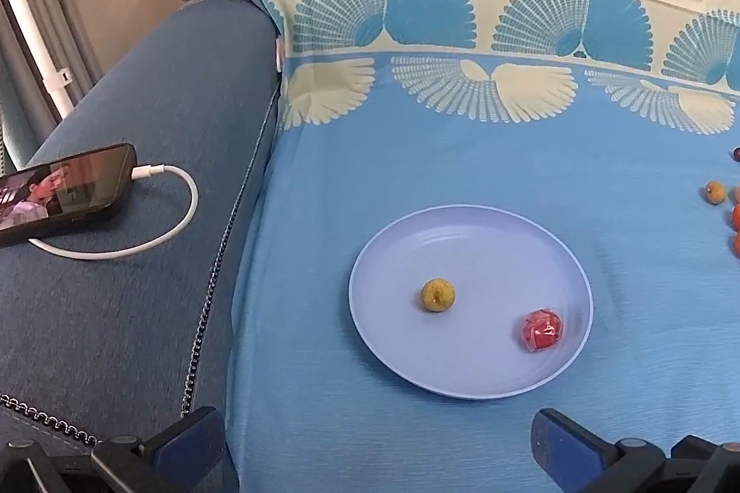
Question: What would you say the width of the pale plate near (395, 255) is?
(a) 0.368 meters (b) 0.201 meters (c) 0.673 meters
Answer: b

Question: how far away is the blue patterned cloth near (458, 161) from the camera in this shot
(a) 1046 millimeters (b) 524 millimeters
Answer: b

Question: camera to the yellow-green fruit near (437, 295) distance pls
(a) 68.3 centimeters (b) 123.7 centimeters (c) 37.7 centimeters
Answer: c

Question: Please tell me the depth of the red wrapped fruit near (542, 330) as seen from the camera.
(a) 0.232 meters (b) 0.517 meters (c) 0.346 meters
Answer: c

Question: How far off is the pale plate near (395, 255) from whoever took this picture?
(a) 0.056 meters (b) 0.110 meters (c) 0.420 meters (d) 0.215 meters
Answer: c

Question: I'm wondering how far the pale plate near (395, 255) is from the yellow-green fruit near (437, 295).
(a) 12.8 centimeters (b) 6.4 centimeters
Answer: b

